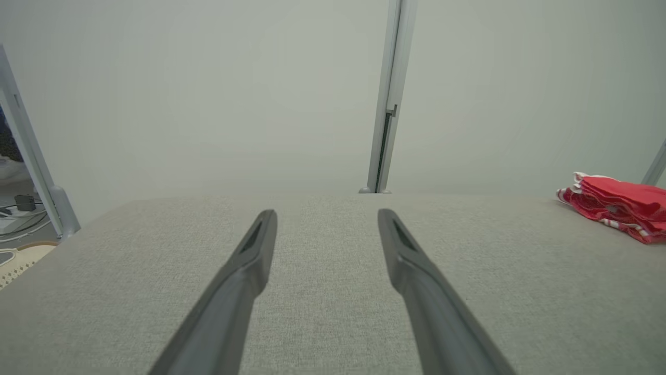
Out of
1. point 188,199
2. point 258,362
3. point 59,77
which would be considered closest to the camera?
point 258,362

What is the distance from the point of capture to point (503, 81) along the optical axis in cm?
71.0

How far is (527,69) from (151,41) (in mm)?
1002

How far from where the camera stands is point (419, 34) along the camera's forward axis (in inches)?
25.45

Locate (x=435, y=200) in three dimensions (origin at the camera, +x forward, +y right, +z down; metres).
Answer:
(0.477, 0.195, 0.003)

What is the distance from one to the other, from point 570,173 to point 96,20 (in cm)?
146.2

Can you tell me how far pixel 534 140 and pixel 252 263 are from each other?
101.0 cm

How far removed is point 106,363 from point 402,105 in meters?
0.763

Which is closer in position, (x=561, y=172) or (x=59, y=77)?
(x=59, y=77)

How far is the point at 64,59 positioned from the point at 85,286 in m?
0.699

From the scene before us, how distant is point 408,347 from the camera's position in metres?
0.209

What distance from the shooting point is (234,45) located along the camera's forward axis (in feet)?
2.077

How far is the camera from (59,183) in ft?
2.440

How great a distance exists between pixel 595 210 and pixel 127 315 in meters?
0.699

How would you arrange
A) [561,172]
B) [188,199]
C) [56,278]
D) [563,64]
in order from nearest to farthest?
[56,278] → [188,199] → [563,64] → [561,172]

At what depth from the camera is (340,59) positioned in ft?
2.198

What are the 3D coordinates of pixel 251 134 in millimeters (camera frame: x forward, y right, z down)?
(736, -232, -187)

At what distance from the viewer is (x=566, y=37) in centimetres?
66.6

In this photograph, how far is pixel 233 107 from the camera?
2.293 feet

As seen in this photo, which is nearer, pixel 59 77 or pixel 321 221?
pixel 321 221

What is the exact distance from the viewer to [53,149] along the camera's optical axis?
69.6 cm

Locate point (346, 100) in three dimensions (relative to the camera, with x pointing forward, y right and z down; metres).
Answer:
(0.719, 0.043, -0.278)
